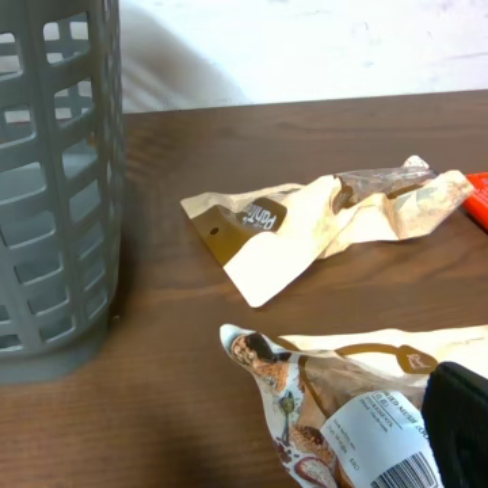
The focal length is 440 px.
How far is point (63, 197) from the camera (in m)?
0.180
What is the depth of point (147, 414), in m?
0.242
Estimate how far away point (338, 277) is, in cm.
32.3
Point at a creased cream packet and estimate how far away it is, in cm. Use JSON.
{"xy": [275, 228], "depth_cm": 30.9}
